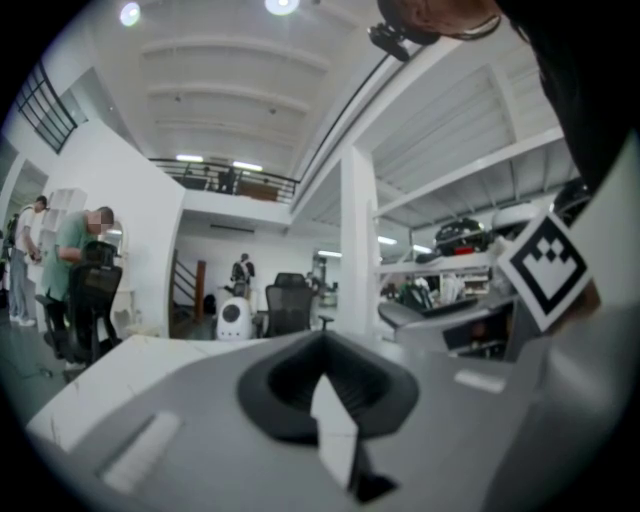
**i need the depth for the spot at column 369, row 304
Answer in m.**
1.042 m

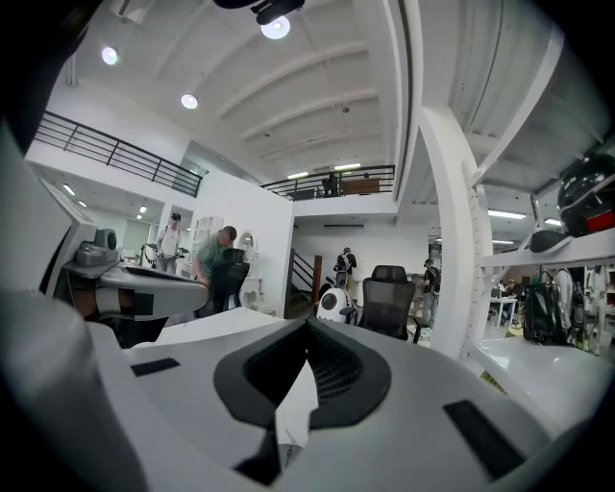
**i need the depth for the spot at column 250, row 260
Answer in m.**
2.364 m

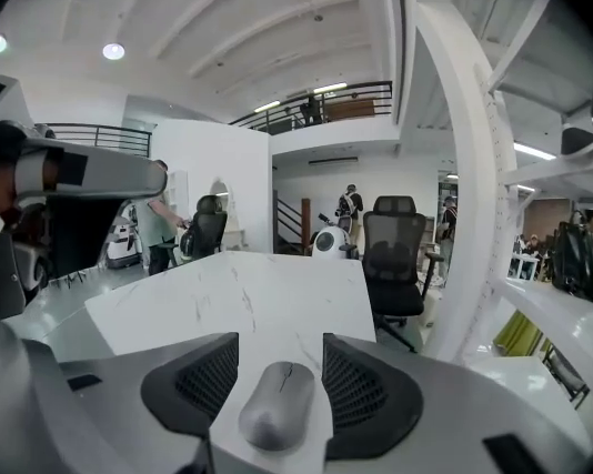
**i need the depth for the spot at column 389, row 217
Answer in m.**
1.313 m

